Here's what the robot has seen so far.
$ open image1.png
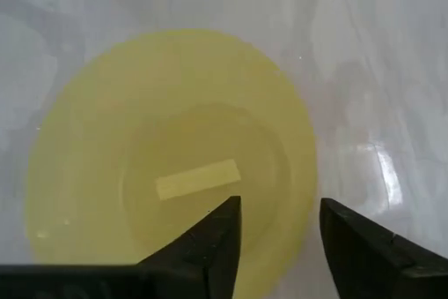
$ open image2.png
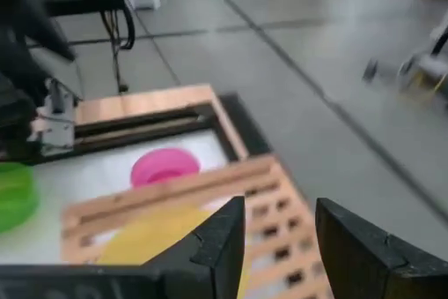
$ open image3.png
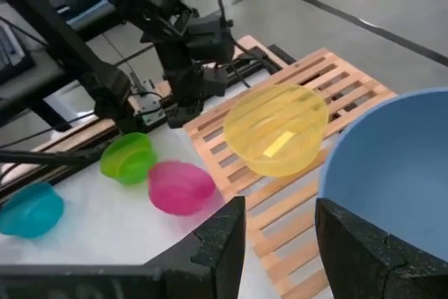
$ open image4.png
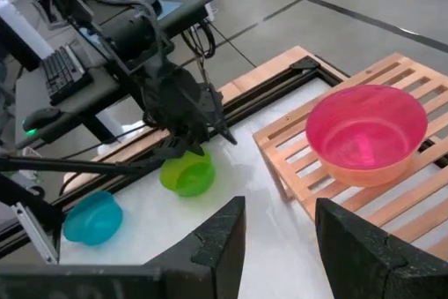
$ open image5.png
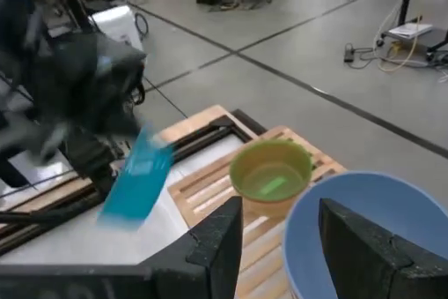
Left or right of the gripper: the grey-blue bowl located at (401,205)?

right

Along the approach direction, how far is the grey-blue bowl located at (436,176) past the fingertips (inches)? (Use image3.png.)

roughly 3.6 inches

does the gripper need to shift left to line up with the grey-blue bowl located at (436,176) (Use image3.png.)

no

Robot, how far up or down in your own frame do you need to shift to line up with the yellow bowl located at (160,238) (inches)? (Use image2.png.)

4.0 inches down

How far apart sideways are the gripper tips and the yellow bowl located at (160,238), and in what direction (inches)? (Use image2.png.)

3.8 inches to the left

